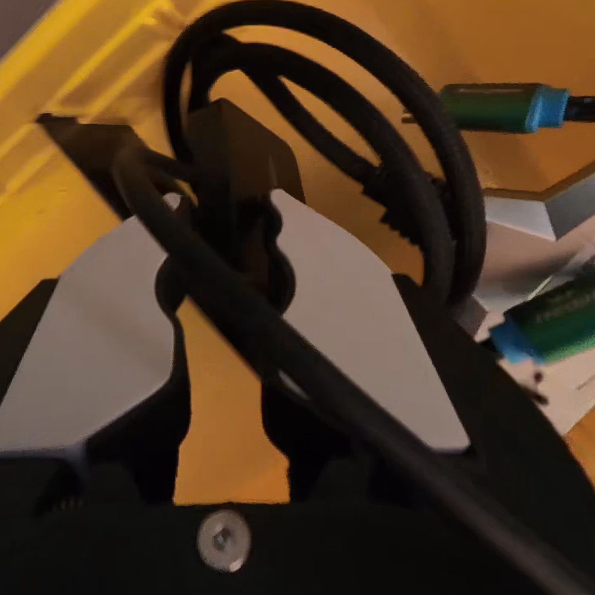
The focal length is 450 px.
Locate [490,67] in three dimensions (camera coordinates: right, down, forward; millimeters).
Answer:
(76, -95, 183)

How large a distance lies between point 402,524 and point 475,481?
1.5 centimetres

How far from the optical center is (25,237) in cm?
20.9

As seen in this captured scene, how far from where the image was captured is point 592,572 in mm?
62

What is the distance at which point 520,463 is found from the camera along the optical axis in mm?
71

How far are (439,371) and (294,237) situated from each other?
0.044m

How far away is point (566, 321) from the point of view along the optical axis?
123 millimetres

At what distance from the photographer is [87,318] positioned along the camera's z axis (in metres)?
0.082

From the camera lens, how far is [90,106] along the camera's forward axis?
0.140m

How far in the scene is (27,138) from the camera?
0.128 metres

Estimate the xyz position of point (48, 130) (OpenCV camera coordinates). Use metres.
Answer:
(-0.075, -0.050, 0.119)

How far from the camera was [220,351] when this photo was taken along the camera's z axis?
239 millimetres

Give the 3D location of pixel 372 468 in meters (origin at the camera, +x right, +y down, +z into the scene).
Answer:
(0.009, 0.023, 0.070)

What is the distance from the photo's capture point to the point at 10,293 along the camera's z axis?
0.221 m
